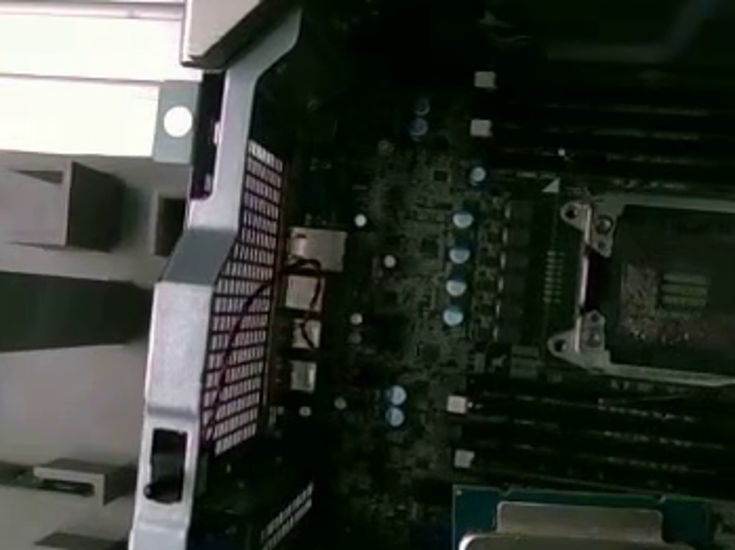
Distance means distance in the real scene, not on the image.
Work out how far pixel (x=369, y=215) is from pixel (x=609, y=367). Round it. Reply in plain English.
The 3D distance between pixel (x=369, y=215) and pixel (x=609, y=367) comes to 11 centimetres.
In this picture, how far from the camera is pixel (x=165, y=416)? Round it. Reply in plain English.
The z-distance from the camera to pixel (x=165, y=416) is 21 centimetres.
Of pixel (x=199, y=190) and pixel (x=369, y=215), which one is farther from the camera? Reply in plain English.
Between pixel (x=369, y=215) and pixel (x=199, y=190), the one lying at greater depth is pixel (x=369, y=215).
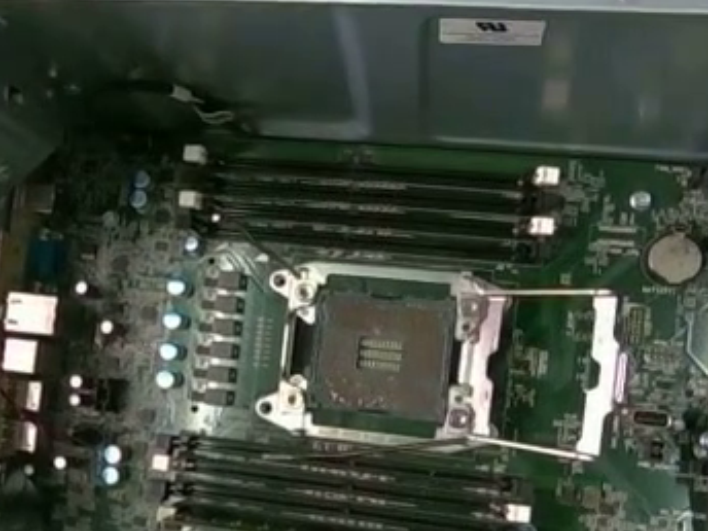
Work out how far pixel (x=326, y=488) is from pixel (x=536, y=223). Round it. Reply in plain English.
The 3D distance between pixel (x=326, y=488) and pixel (x=536, y=223) comes to 12 centimetres.
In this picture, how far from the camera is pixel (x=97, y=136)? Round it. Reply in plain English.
The z-distance from the camera to pixel (x=97, y=136) is 34 centimetres.
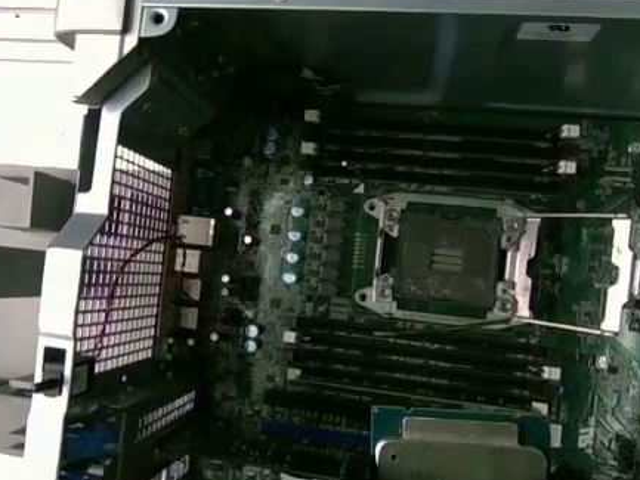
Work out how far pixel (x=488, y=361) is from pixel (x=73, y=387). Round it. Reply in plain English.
The 3D distance between pixel (x=488, y=361) and pixel (x=73, y=387) comes to 20 centimetres.
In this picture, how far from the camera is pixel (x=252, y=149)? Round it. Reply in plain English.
The z-distance from the camera to pixel (x=252, y=149) is 34 centimetres.
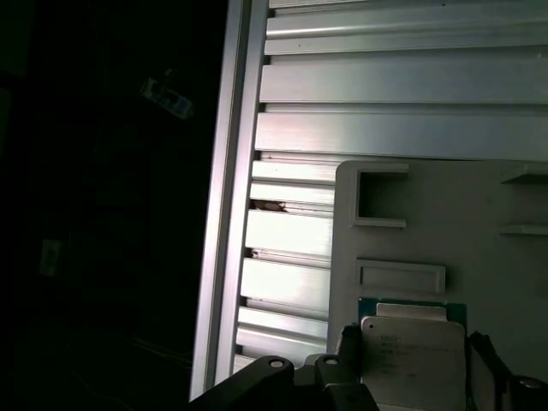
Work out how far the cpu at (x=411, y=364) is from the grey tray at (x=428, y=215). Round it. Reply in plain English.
The 3D distance between the cpu at (x=411, y=364) and the grey tray at (x=428, y=215) comes to 9 centimetres.
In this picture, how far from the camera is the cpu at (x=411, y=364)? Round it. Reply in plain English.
The z-distance from the camera to the cpu at (x=411, y=364) is 15 centimetres.
